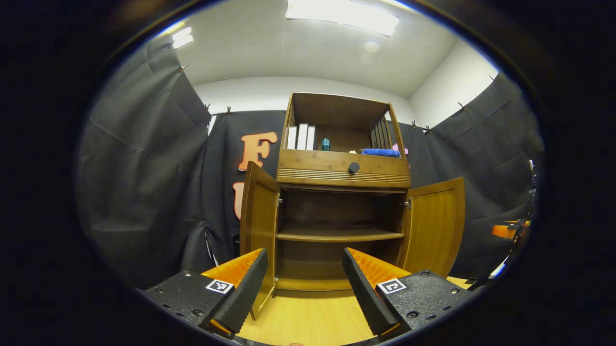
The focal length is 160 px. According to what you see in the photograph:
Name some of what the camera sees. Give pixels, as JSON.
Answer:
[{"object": "brown wooden double-door shoe cabinet", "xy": [343, 192]}]

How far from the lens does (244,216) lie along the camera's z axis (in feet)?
0.830

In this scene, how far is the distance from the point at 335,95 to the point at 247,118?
796 millimetres

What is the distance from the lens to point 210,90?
191.0 centimetres

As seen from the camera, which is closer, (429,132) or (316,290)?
(316,290)

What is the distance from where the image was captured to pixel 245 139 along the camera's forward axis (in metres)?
1.102

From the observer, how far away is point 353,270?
10.5cm

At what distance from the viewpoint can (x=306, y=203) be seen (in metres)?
0.893

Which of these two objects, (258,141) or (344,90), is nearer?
(258,141)

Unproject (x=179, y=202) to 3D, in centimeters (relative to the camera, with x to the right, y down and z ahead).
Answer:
(-79.2, 19.3, 69.0)

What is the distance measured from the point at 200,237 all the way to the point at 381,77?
3.501m

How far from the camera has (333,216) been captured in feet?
2.844

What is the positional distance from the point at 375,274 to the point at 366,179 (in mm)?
511

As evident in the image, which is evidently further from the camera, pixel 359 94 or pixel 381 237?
pixel 359 94

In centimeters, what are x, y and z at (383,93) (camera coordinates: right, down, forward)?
(143.0, -175.7, 229.0)

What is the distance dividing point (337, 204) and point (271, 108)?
41.84 inches

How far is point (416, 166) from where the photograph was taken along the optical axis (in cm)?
103.8

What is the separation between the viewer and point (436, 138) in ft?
3.670
